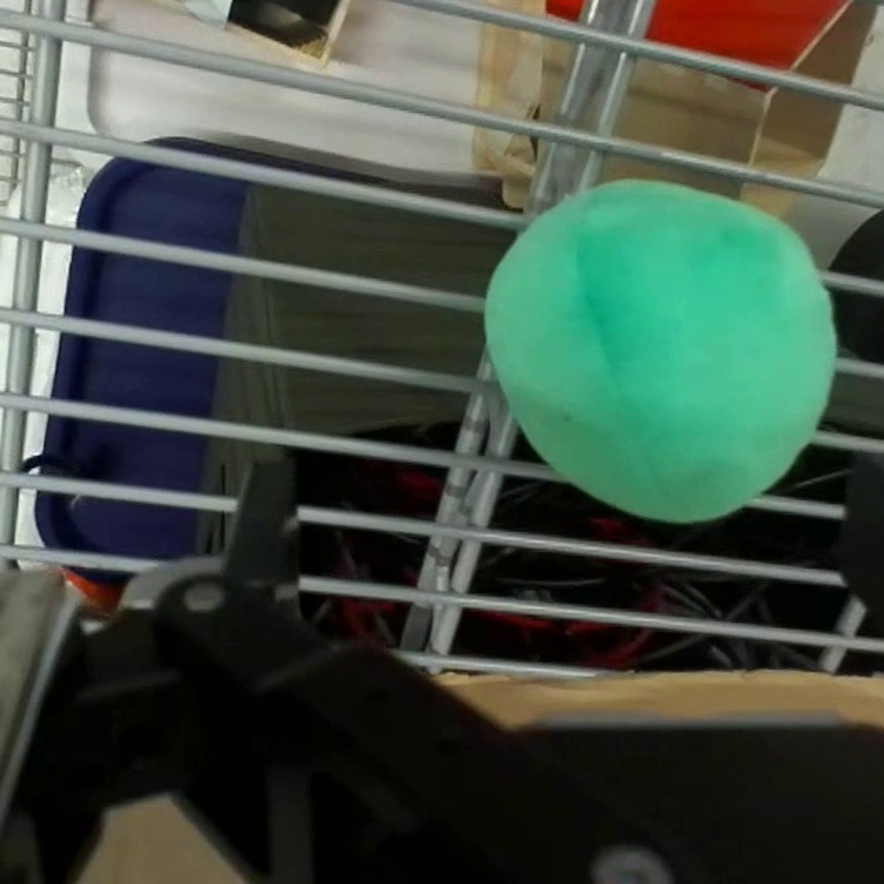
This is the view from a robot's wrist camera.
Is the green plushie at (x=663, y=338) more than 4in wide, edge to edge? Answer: no
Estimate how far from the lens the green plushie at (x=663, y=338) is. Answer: 0.170m
